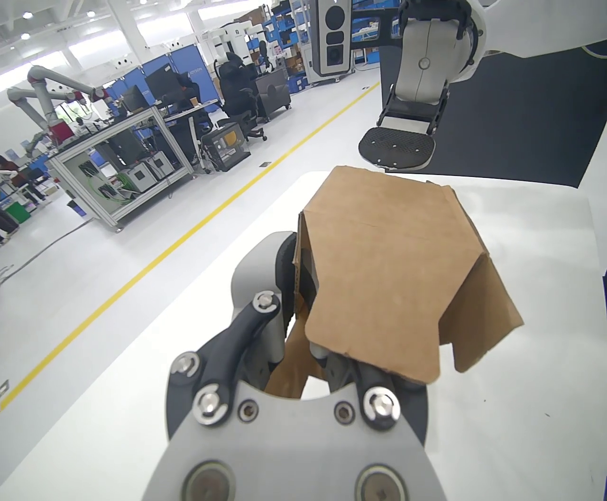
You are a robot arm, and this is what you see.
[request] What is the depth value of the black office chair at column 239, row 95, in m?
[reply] The depth is 3.135 metres.
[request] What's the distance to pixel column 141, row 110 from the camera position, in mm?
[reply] Roughly 2392 millimetres from the viewpoint.
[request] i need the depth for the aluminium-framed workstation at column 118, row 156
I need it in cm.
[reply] The aluminium-framed workstation at column 118, row 156 sits about 266.0 centimetres away.
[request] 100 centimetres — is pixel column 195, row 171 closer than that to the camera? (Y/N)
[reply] N
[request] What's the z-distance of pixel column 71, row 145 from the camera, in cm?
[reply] Approximately 201.7 centimetres.
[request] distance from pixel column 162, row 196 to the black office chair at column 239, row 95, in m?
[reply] Around 1.790 metres.
